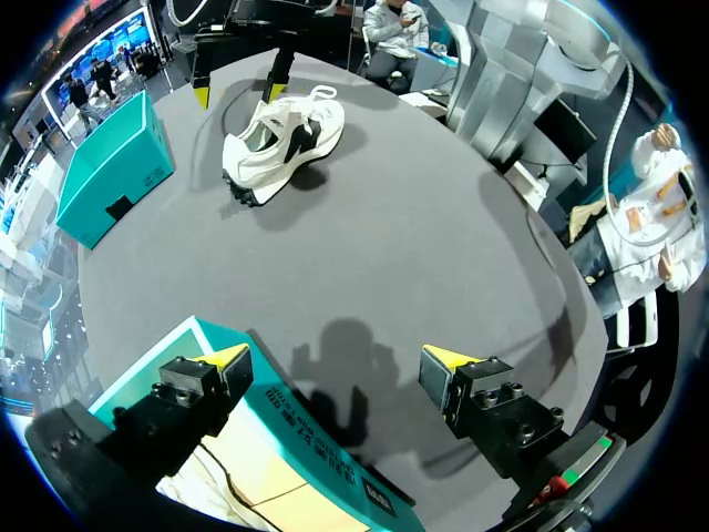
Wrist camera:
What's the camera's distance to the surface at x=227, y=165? 11.7 in
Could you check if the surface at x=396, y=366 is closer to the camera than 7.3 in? no
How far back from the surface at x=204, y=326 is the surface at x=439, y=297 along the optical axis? 6.2 in
